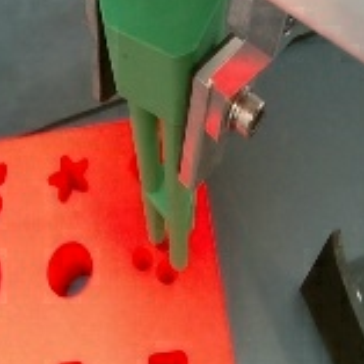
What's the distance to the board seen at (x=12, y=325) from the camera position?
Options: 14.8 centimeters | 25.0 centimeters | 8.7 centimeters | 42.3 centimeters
25.0 centimeters
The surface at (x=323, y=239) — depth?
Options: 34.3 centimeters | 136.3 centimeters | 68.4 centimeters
34.3 centimeters
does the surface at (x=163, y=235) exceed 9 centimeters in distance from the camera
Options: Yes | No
Yes
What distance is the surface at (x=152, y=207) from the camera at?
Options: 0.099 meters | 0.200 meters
0.200 meters
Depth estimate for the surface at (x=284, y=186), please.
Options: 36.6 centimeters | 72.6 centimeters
36.6 centimeters
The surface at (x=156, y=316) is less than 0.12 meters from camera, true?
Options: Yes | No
No
